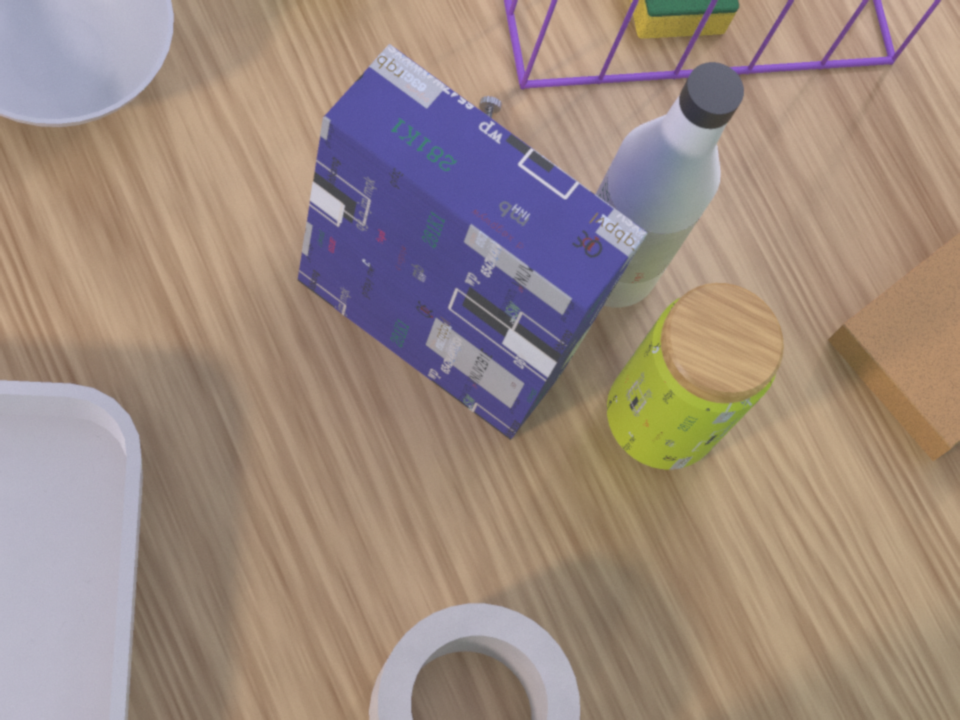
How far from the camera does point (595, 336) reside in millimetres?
1083

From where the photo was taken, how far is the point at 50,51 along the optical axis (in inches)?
42.73

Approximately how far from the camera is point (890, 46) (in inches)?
46.63

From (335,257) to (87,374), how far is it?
0.165 meters

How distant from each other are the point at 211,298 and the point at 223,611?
0.192m

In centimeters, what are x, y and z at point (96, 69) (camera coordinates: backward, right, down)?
(-108.6, -24.1, -18.2)

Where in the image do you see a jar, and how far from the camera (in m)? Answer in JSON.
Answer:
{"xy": [695, 375], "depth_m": 0.933}

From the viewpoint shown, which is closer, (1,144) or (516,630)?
(516,630)

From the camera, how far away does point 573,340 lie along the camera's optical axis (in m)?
0.924

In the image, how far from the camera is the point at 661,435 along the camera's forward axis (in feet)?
3.291

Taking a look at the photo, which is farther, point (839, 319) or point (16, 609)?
point (839, 319)

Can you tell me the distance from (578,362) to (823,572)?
197 mm

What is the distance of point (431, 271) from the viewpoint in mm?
928

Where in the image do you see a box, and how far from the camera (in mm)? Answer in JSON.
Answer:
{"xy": [457, 241], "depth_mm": 880}

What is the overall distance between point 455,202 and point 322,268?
0.183 metres

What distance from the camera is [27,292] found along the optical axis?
103.4 centimetres

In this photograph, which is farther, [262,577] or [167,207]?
[167,207]

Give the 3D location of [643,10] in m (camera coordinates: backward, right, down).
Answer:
(-1.142, 0.108, -0.231)

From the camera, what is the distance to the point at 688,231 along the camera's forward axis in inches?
39.40
